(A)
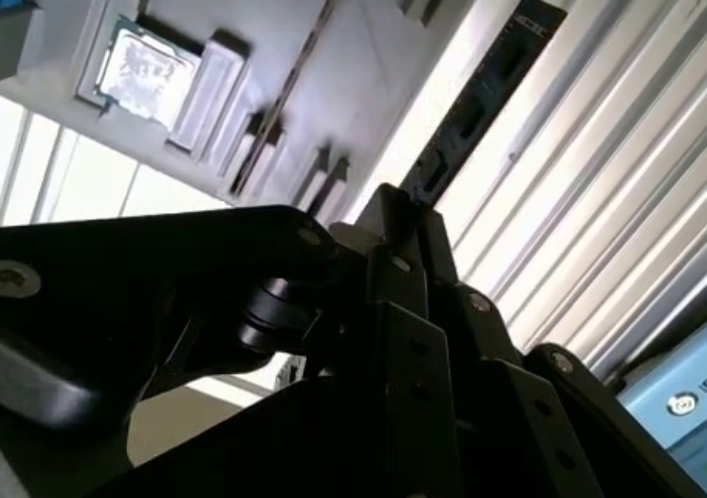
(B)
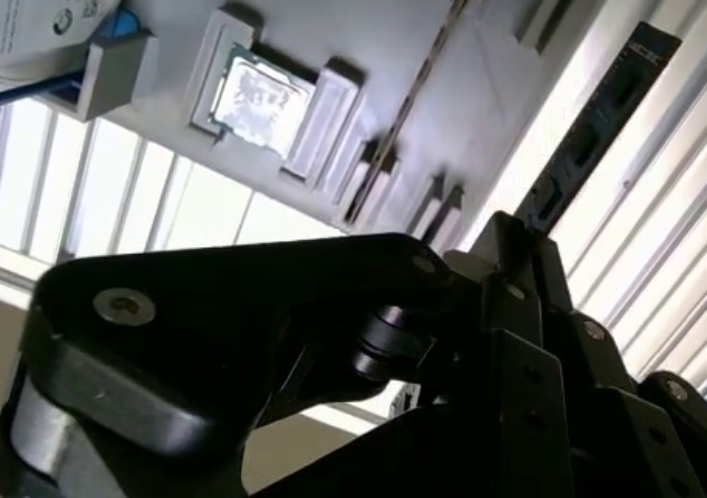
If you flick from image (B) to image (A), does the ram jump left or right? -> left
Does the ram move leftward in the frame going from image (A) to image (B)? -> no
